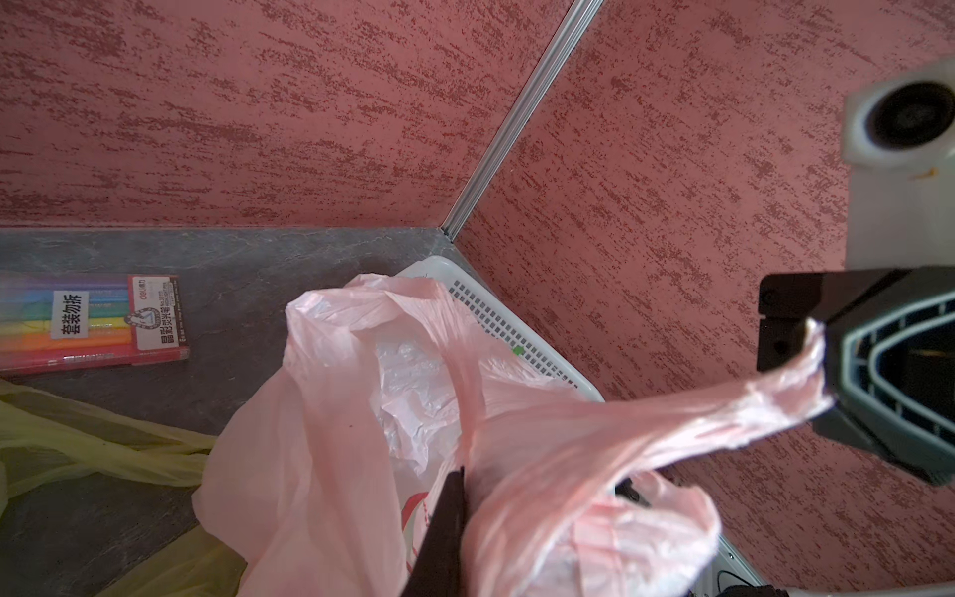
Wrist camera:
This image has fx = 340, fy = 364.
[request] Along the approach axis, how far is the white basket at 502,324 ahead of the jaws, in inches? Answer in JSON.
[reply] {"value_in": 15.4}
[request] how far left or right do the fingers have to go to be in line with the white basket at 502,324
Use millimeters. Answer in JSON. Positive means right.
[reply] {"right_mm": 45}
